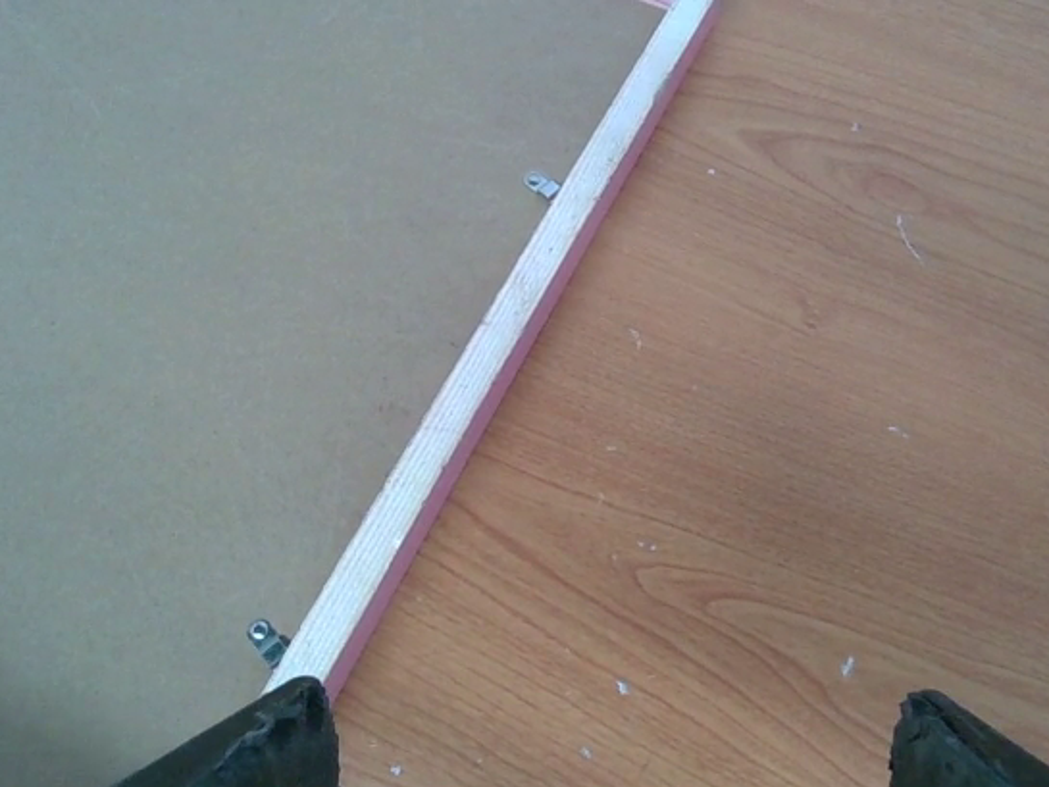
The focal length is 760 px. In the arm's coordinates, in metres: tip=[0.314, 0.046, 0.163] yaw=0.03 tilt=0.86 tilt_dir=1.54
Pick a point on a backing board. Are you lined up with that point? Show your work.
Backing board: at (224, 289)
Going straight down, the gripper lands at: (591, 737)
Offset right in the picture ≈ -0.140 m
Offset up in the picture ≈ 0.158 m
Picture right, in the arm's axes = (cos(yaw), sin(yaw)) = (cos(0.03), sin(0.03)) = (1.000, 0.030)
Picture up, in the arm's axes = (-sin(yaw), cos(yaw)) = (-0.030, 1.000)
Move = offset right × picture right + offset up × picture up = -0.140 × (1.000, 0.030) + 0.158 × (-0.030, 1.000) = (-0.145, 0.154) m
Target = tip + move = (0.314, 0.046) + (-0.145, 0.154) = (0.169, 0.200) m
Length of the move = √((-0.145)² + 0.154²) = 0.212 m
Lined up (within 0.02 m)? 0.212 ≥ 0.02, so no
